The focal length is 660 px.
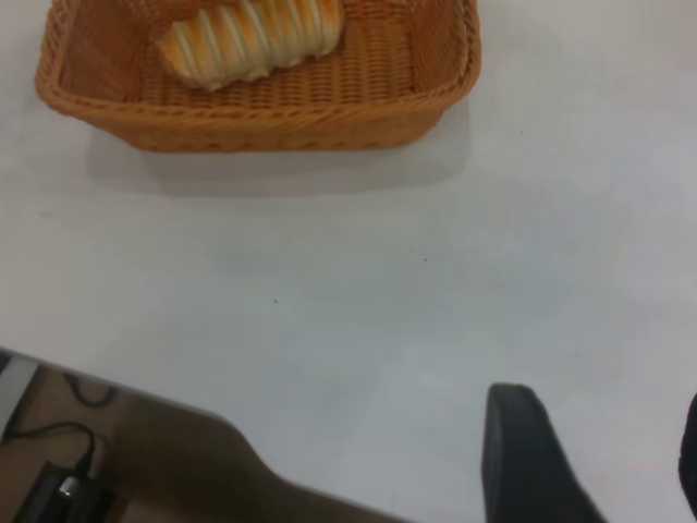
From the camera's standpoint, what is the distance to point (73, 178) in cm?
49.9

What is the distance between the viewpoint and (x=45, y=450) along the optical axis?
119.8 cm

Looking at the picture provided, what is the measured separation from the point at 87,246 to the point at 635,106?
424 millimetres

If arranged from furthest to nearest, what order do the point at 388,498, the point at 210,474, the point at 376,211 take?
the point at 210,474 > the point at 376,211 > the point at 388,498

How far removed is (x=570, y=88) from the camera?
526mm

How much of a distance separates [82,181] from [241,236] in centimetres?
13.1

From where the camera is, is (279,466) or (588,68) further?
(588,68)

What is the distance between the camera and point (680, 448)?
40.3 centimetres

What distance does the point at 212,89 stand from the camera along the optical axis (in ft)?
1.636

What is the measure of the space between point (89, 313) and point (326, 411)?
6.87 inches

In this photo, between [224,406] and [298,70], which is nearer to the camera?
[224,406]

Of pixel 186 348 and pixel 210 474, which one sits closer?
pixel 186 348

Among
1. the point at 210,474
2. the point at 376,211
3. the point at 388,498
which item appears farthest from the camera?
the point at 210,474

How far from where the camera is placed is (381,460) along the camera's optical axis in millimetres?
403

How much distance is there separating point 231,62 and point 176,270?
156 millimetres

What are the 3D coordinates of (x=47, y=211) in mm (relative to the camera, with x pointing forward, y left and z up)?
(487, 215, 40)

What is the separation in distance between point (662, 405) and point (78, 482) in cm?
97.3

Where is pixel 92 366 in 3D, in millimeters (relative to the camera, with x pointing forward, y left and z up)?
(434, 163, -65)

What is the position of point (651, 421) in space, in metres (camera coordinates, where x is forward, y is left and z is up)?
(0.411, -0.190, -0.095)

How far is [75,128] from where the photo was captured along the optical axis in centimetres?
51.9

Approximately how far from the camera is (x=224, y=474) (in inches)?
45.84

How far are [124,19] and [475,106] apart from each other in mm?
285

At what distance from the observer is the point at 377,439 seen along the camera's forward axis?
40.9 cm
